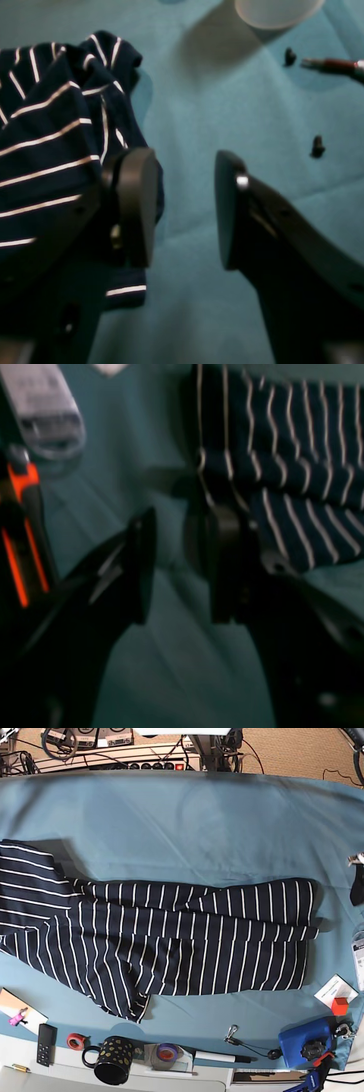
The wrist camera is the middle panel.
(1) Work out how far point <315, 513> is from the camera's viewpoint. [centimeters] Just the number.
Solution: 26.7
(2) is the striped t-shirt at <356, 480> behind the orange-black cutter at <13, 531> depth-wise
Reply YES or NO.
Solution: YES
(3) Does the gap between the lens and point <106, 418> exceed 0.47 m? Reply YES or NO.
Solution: NO
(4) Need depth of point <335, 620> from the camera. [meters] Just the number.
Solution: 0.060
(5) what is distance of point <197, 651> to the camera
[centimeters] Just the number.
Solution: 20.8
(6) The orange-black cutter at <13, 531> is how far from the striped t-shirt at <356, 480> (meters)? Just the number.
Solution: 0.310
